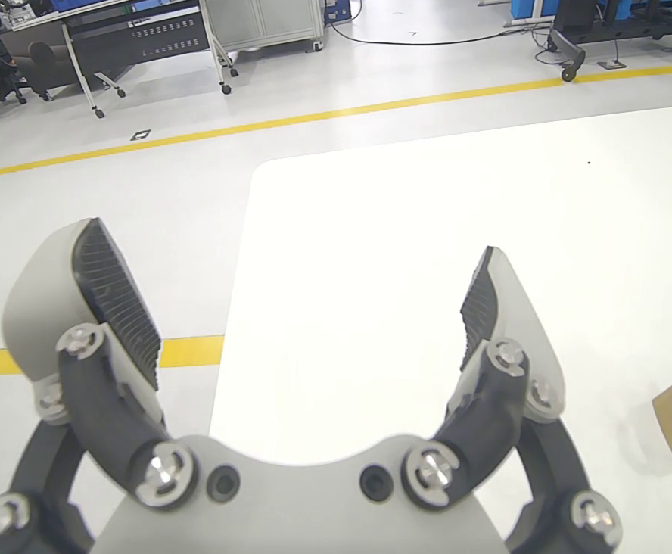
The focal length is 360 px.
the surface at x=230, y=150 distance from lens: 1.941 meters
camera range gap the surface at x=53, y=82 over the surface at x=608, y=241: 2.605 meters
distant one of the surface at x=326, y=347, the surface at x=183, y=378: the surface at x=183, y=378
nearer item, the surface at x=608, y=95 vs the surface at x=313, y=327: the surface at x=313, y=327
